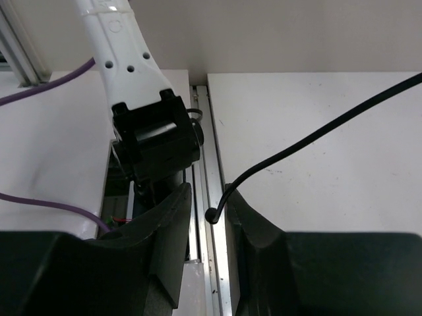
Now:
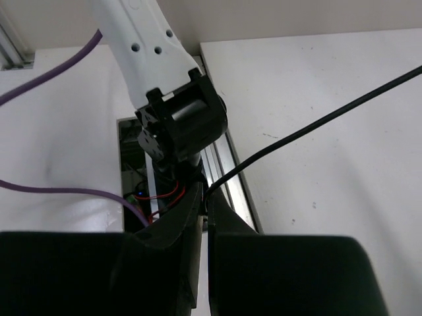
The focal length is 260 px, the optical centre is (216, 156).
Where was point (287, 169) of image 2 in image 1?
[277, 205]
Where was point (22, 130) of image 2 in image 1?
[21, 142]
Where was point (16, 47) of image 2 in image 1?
[34, 67]
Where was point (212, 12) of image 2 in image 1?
[220, 45]
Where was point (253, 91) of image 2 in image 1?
[253, 122]
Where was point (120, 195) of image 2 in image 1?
[97, 215]
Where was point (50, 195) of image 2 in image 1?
[29, 208]
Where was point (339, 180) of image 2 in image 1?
[335, 222]
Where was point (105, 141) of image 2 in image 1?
[96, 159]
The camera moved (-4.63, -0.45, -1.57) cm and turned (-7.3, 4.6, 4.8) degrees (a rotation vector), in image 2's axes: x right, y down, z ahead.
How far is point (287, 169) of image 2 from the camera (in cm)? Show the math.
Same point in image 1: (277, 205)
Lens distortion: small
Without the rotation = (277, 205) rotated by (7.3, -4.6, -4.8) degrees = (257, 167)
Parallax in x = 257 - 287 = -30 px
Pixels from centre = 257 - 216 = 41 px
Depth = (focal length * move right - pixels from centre * move ahead) / parallax = (260 * (-4.63) - 41 * (-1.57)) / (-30) = (-1203.8 - (-64.37)) / (-30) = -1139.43 / (-30) = 38.0 cm
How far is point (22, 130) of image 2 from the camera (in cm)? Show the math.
Same point in image 1: (21, 142)
Lens distortion: small
Without the rotation = (21, 142) rotated by (7.3, -4.6, -4.8) degrees = (-18, 125)
Parallax in x = -18 - 22 = -40 px
Pixels from centre = -18 - 216 = -234 px
Depth = (focal length * move right - pixels from centre * move ahead) / parallax = (260 * (-4.63) - (-234) * (-1.57)) / (-40) = (-1203.8 - 367.38) / (-40) = -1571.18 / (-40) = 39.3 cm
